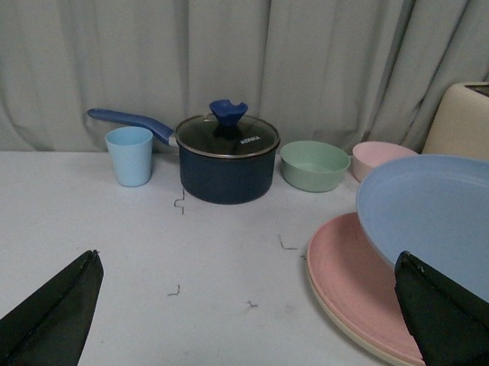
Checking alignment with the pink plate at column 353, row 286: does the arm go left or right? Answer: Right
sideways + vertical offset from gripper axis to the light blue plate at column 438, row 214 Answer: Right 24.8 centimetres and down 16.3 centimetres
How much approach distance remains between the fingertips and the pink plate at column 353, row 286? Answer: About 22.0 centimetres
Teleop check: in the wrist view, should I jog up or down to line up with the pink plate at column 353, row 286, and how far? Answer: Down 24.7 centimetres
